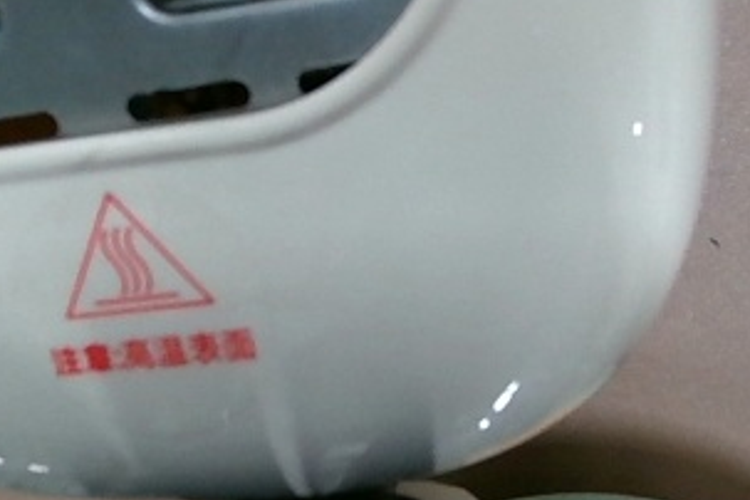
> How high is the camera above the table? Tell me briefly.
It's 0.255 m up.
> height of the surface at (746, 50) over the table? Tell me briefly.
Its height is 0.000 m.
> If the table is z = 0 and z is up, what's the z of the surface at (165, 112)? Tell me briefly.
Its height is 0.163 m.
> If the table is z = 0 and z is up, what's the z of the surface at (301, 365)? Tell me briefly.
Its height is 0.167 m.
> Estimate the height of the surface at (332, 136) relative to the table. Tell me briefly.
It's 0.168 m up.
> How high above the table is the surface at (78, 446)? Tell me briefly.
Its height is 0.166 m.
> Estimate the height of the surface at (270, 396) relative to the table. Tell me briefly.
It's 0.166 m up.
